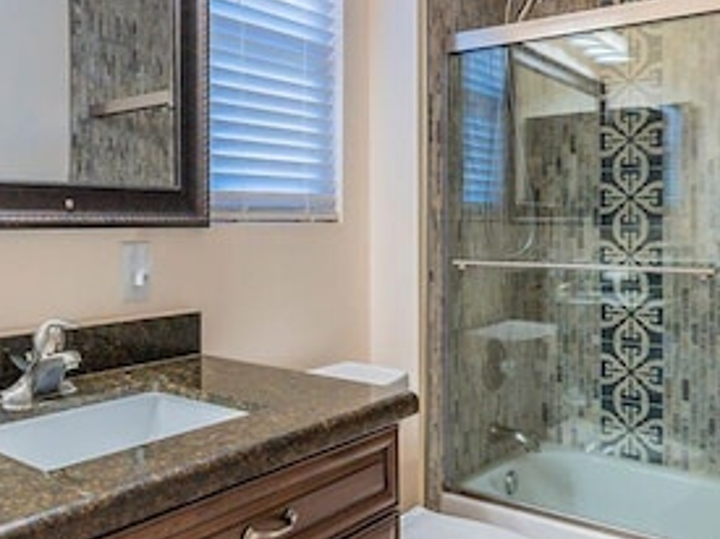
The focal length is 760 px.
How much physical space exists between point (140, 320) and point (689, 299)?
1.79m

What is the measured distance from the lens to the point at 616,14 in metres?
2.36

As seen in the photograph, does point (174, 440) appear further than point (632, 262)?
No

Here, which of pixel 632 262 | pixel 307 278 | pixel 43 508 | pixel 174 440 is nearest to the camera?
pixel 43 508

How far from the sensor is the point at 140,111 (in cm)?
157

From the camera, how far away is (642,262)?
2.67m

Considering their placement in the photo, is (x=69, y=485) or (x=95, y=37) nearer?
(x=69, y=485)

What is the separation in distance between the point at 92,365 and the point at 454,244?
1.38m

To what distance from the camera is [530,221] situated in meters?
2.76

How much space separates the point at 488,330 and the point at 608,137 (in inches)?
29.9

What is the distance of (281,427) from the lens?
1159 millimetres

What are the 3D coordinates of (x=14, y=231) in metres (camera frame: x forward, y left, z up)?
(1.35, 0.66, 0.07)

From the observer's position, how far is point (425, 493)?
96.8 inches

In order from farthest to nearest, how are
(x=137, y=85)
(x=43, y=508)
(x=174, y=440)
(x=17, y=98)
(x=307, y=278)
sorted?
1. (x=307, y=278)
2. (x=137, y=85)
3. (x=17, y=98)
4. (x=174, y=440)
5. (x=43, y=508)

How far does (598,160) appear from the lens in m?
2.73

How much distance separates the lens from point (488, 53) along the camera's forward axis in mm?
2511

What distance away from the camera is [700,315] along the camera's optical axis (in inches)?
103

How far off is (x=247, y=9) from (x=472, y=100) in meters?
0.92

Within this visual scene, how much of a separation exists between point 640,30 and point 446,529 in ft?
5.02

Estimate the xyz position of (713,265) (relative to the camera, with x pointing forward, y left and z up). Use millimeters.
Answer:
(2587, -1059, 24)

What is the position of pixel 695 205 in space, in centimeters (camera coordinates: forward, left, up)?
(258, -101, 21)

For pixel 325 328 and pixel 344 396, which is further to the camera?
pixel 325 328

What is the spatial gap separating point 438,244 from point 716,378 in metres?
0.98
